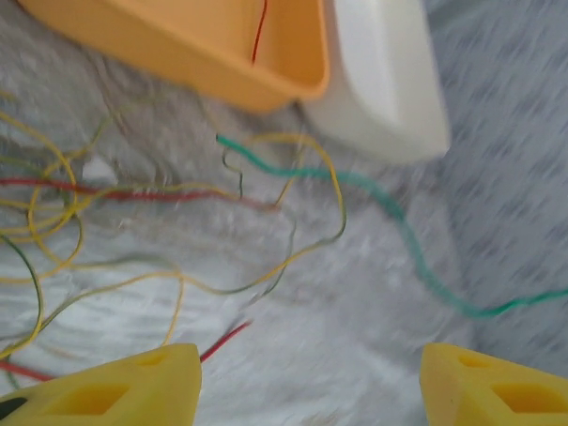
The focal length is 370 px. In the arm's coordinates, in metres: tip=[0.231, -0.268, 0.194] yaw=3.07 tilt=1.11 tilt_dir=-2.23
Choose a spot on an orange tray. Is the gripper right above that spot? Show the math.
Orange tray: pixel (194, 42)
Spot straight below the gripper: (73, 370)
Offset right in the picture ≈ 0.002 m
Offset up in the picture ≈ 0.191 m
Picture right, in the arm's axes = (cos(yaw), sin(yaw)) = (cos(3.07), sin(3.07)) = (-0.997, 0.072)
Picture up, in the arm's axes = (-sin(yaw), cos(yaw)) = (-0.072, -0.997)
Move = offset right × picture right + offset up × picture up = 0.002 × (-0.997, 0.072) + 0.191 × (-0.072, -0.997) = (-0.016, -0.190) m
New position = tip + move = (0.231, -0.268) + (-0.016, -0.190) = (0.215, -0.458) m
Length of the move = √((-0.016)² + (-0.190)²) = 0.191 m
Lined up (within 0.02 m)? 0.191 ≥ 0.02, so no
